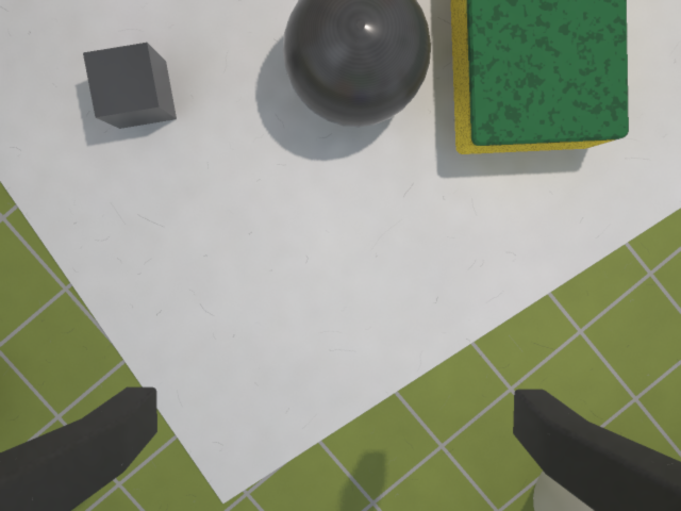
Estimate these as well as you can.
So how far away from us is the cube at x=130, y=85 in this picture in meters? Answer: 0.245 m.
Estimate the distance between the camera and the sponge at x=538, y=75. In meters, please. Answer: 0.240 m.
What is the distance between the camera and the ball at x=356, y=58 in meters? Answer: 0.213 m.
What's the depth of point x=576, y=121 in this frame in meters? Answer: 0.242 m.
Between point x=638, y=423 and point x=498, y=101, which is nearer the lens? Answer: Point x=498, y=101.
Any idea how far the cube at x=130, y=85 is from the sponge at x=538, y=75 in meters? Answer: 0.181 m.
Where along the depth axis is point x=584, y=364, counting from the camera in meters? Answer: 0.287 m.
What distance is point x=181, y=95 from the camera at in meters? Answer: 0.274 m.
